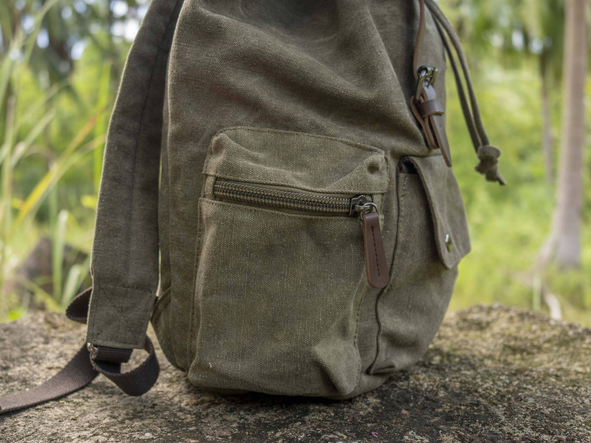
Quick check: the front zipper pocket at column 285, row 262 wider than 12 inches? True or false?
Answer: false
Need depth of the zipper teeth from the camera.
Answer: The range from the camera to the zipper teeth is 20.1 inches.
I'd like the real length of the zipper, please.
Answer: The estimated length of the zipper is 5.3 inches.
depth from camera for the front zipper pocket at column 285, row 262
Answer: The depth of the front zipper pocket at column 285, row 262 is 20.3 inches.
